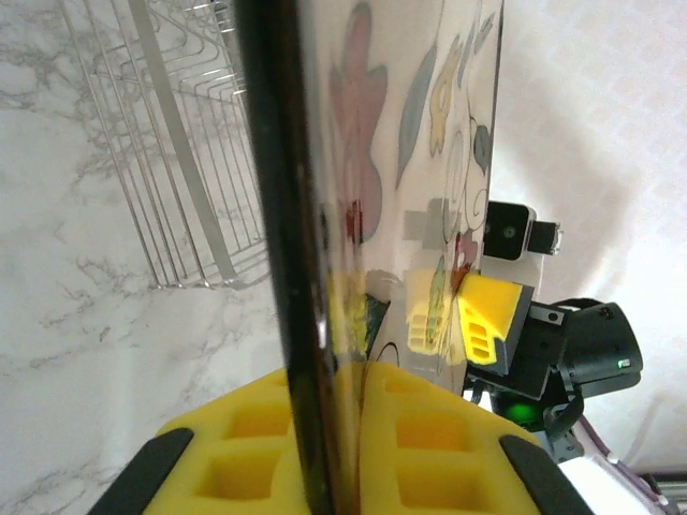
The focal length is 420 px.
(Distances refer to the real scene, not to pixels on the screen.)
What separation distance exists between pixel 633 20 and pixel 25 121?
0.730 metres

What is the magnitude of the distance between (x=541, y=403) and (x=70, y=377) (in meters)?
0.375

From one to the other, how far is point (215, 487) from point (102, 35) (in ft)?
1.571

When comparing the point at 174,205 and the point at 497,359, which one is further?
the point at 174,205

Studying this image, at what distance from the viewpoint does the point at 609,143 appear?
625mm

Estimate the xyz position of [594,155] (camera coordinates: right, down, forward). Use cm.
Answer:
(38.4, -15.3, 63.5)

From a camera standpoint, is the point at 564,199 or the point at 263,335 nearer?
the point at 263,335

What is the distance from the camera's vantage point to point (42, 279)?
0.984 feet

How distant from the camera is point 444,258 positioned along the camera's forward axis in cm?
18.9

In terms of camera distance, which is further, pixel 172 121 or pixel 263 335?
pixel 263 335

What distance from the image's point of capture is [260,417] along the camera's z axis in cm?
7.2

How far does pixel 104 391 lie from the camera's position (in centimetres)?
32.9

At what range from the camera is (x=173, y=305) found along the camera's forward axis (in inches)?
16.71

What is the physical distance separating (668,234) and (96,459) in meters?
0.784

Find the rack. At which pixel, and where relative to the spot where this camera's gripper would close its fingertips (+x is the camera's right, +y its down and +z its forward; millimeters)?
(172, 161), offset (-192, -136, 375)

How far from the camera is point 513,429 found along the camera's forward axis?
0.066m

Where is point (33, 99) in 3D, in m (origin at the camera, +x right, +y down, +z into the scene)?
(-0.240, -0.122, 0.323)

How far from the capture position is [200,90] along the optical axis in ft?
1.837
